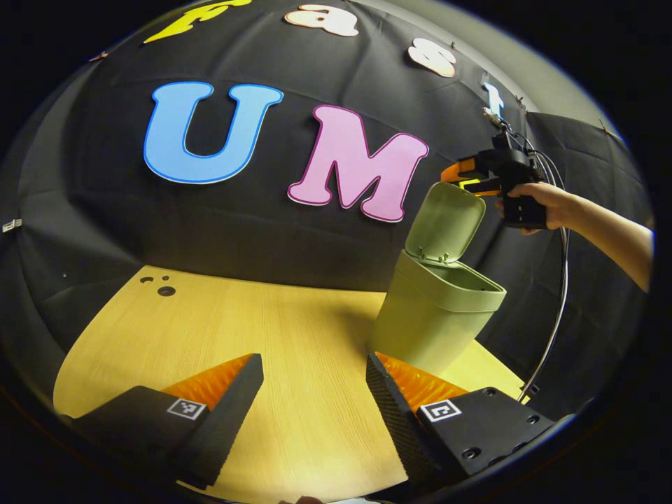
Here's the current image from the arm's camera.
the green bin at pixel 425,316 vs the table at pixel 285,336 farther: The table.
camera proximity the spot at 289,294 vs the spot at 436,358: The spot at 436,358.
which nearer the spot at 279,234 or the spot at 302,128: The spot at 302,128.
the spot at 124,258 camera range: 0.460 m.
